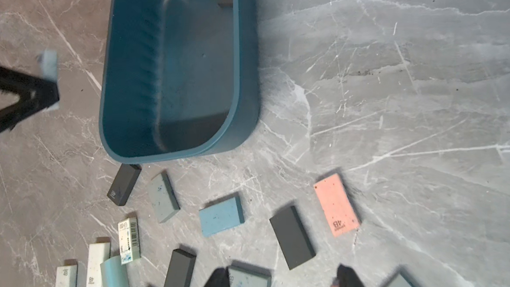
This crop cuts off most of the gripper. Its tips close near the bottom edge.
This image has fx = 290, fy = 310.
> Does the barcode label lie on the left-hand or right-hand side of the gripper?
Horizontally, the barcode label is offset from the gripper to the left.
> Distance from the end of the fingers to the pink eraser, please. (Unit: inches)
The straight-line distance between the gripper tips and the pink eraser is 6.4 inches.
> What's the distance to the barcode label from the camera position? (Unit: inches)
In camera coordinates, the barcode label has a depth of 12.7 inches.
